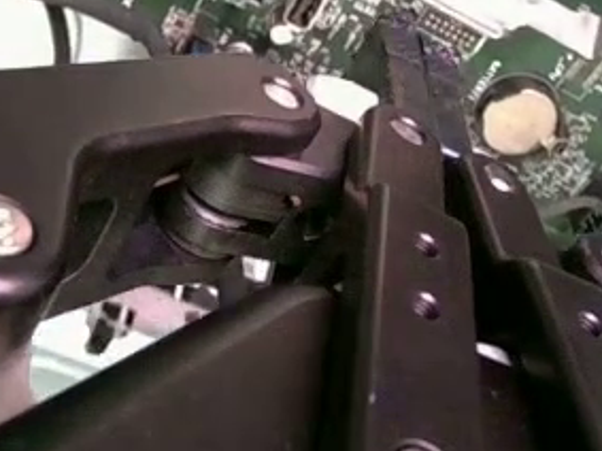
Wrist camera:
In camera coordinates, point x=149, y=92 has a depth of 0.100 meters.
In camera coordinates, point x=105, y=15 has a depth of 0.196 meters.
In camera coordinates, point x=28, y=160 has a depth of 0.081 meters.
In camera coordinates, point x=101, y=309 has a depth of 0.160 meters.
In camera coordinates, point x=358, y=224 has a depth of 0.097 meters.
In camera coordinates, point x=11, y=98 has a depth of 0.087 meters.
